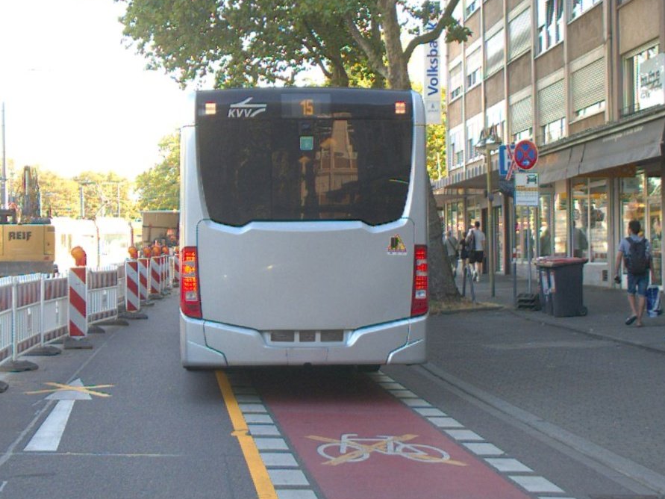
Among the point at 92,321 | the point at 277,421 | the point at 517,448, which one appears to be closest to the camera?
the point at 517,448

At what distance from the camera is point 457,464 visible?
8.95 metres

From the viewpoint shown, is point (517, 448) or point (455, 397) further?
point (455, 397)

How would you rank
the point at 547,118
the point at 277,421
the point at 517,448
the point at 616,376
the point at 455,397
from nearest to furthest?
the point at 517,448 < the point at 277,421 < the point at 455,397 < the point at 616,376 < the point at 547,118

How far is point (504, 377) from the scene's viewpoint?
14.4 m

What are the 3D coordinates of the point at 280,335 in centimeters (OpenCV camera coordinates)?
(-51, 79, 1166)

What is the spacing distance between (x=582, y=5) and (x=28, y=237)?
21268 mm

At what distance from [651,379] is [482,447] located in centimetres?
467

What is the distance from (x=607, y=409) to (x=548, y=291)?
12.3 meters

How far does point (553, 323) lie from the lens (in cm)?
2189

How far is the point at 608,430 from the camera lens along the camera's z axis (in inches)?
412

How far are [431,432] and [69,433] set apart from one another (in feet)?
9.95

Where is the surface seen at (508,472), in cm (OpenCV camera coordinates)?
(124, 150, 866)

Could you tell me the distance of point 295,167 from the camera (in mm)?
11616

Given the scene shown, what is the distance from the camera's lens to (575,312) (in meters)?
23.2

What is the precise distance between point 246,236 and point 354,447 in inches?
111

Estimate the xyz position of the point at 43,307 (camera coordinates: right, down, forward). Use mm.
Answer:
(-4137, 793, 17020)

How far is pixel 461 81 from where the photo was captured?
51.3 metres

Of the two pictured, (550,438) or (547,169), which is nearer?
(550,438)

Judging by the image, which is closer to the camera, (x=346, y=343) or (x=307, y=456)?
(x=307, y=456)

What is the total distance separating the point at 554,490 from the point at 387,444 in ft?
6.33

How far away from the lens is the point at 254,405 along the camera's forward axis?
1178 centimetres

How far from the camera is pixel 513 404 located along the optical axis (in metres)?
12.2
